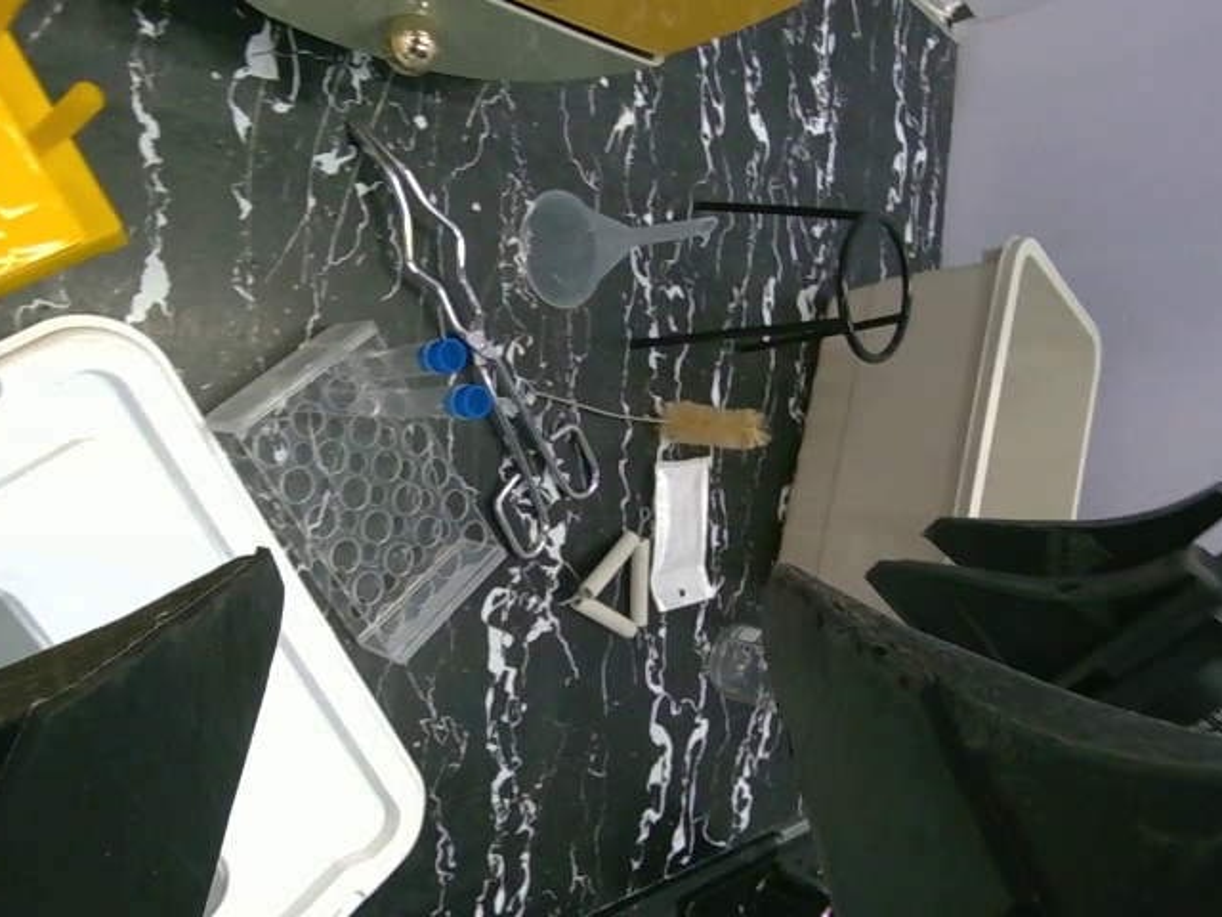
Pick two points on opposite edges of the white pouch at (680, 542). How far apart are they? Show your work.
True size ≈ 9.7 cm
Edges: (677, 460), (684, 605)
Apparent size = √((684 - 677)² + (605 - 460)²) = 145 px
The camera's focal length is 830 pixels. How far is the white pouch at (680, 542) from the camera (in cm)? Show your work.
Distance from the camera = focal length · true size / apparent size = 830 · 9.7 / 145 = 55.5 cm
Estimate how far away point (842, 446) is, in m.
0.600
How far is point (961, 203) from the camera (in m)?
0.810
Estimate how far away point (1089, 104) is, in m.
0.735
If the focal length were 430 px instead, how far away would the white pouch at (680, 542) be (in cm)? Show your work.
Distance from the camera = focal length · true size / apparent size = 430 · 9.7 / 145 = 28.8 cm
